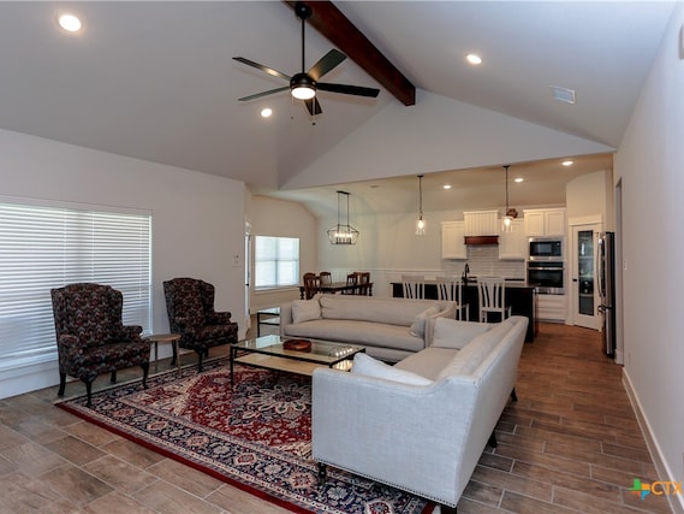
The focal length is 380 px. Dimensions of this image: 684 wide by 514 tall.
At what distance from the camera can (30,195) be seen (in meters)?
4.06

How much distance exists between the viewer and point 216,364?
4910 mm

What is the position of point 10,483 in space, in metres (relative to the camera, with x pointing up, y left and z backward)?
(-1.40, 2.06, -2.40)

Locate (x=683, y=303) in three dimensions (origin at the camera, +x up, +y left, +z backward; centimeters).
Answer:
(-23, -166, -184)

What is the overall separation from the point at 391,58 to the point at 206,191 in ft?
10.9

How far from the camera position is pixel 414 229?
955 centimetres

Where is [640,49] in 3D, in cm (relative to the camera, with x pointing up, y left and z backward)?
(124, -178, -227)

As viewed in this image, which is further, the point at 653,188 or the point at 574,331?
the point at 574,331

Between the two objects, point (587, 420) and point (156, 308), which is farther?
point (156, 308)

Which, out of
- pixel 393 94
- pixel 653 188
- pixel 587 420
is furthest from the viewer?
pixel 393 94

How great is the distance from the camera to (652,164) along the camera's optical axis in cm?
244

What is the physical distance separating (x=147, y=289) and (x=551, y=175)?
674 centimetres

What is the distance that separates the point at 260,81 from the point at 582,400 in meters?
4.74

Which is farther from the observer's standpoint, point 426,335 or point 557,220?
point 557,220

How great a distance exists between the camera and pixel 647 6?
188 cm

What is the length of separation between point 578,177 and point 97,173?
7.53 meters

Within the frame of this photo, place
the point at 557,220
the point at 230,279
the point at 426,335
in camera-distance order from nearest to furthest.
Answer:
the point at 426,335
the point at 230,279
the point at 557,220

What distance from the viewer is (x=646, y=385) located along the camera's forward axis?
114 inches

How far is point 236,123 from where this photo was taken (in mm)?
5047

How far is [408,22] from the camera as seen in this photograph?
3.16 meters

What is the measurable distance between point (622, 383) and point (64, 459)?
509cm

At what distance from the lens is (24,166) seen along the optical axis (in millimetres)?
4017

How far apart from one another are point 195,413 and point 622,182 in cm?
466
